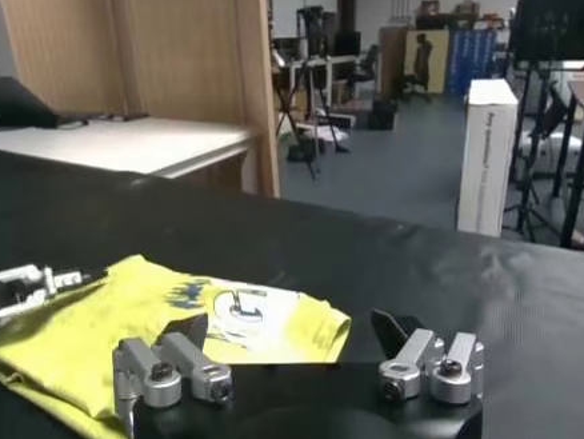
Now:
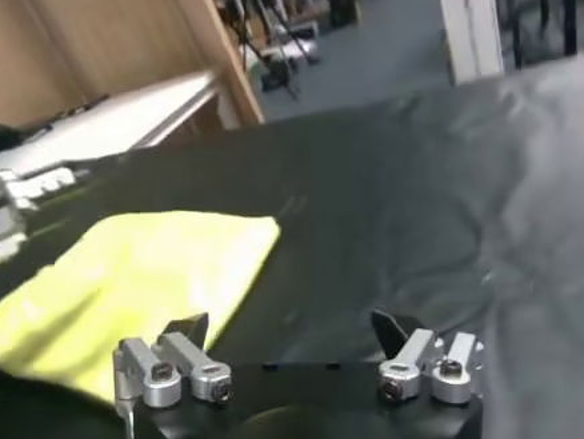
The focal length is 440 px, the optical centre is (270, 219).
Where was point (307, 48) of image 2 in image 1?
[339, 136]
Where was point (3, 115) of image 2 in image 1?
[46, 95]
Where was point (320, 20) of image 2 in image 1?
[359, 116]
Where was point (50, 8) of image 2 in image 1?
[129, 24]
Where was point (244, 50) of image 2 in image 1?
[282, 117]
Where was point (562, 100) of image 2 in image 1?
[527, 277]
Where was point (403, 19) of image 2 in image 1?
[432, 144]
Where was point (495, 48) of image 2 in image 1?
[499, 205]
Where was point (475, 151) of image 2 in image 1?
[445, 294]
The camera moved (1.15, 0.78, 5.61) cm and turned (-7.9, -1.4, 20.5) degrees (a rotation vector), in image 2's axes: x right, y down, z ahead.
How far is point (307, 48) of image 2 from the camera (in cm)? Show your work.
Same point in image 1: (339, 136)
Lens distortion: small
Without the rotation = (339, 136) rotated by (7.9, 1.4, -20.5) degrees = (307, 50)
Parallax in y = 50 - 48 = 2 px, too small to triangulate
Depth ≈ 449.5 cm
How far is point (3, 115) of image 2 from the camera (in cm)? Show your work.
Same point in image 1: (46, 95)
Lens distortion: small
Without the rotation = (46, 95) rotated by (7.9, 1.4, -20.5) degrees = (11, 119)
Parallax in x = 11 - 3 = 8 px, too small to triangulate
Depth ≈ 199.8 cm
